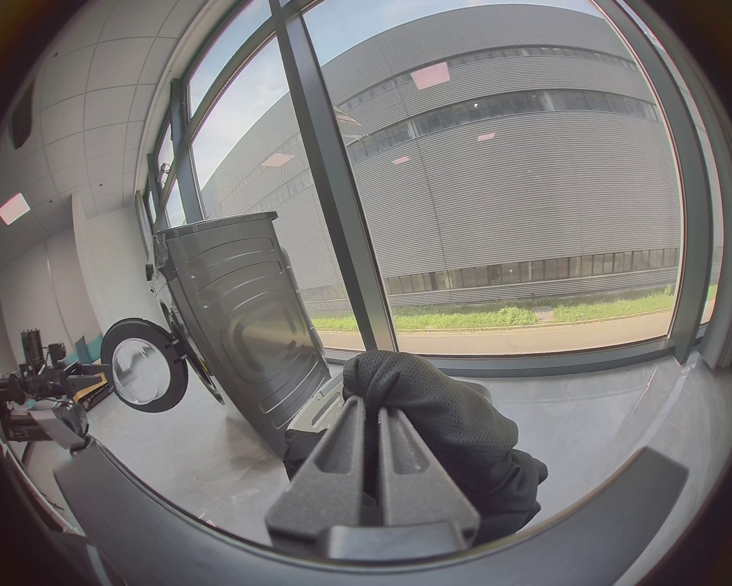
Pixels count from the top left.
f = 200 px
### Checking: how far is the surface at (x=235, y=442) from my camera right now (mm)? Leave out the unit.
693

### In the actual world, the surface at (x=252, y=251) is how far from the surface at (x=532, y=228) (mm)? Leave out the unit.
884

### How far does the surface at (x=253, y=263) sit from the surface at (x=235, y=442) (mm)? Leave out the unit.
863

